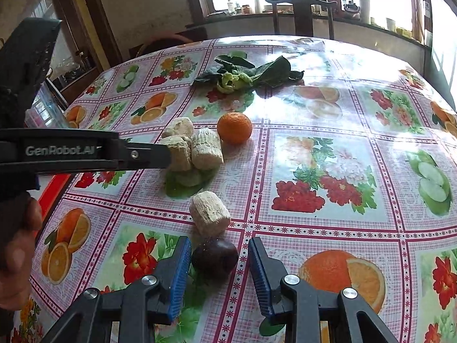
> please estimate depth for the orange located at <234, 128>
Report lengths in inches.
7.3in.
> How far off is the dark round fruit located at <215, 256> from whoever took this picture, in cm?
11.2cm.
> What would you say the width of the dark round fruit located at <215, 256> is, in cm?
2.6cm.
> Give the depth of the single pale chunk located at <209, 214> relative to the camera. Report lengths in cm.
12.8cm.
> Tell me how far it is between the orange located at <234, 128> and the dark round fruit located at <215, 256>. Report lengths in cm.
12.3cm.
